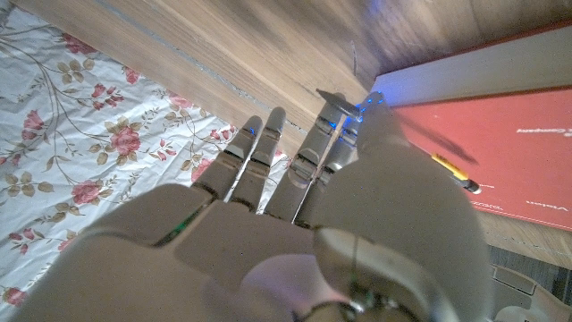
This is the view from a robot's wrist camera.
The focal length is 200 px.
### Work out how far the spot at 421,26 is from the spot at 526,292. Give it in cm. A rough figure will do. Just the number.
44

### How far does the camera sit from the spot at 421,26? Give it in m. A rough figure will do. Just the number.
0.12

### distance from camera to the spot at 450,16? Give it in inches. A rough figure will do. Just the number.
4

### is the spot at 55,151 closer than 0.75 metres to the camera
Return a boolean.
true

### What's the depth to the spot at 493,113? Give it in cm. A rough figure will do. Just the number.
11

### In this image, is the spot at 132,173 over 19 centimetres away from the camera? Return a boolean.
true

